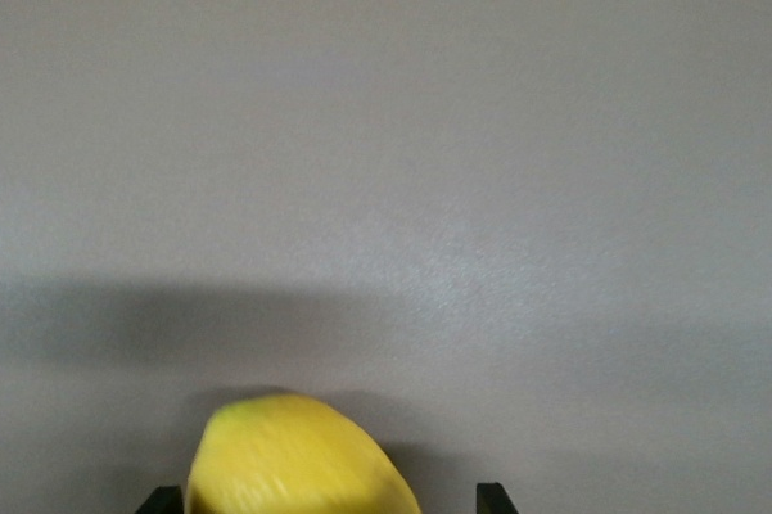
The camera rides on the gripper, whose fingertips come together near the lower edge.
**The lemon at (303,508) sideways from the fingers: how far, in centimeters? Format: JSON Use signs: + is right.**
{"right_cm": -0.5}

